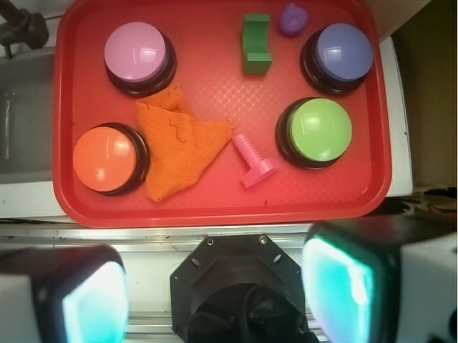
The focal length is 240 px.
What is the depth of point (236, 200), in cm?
28.6
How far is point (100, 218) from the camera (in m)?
0.276
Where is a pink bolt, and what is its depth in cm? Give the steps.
Location: (254, 159)
Edge pixels: (234, 135), (263, 178)
Size in pixels = √((263 − 234)² + (178 − 135)²) = 52 px
Real size ≈ 6.0 cm
Distance from the camera = focal length × real size ÷ size in pixels = 240 × 6.0 ÷ 52 = 27.7 cm
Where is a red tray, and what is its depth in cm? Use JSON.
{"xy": [215, 207], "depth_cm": 28.5}
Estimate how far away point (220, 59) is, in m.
0.288
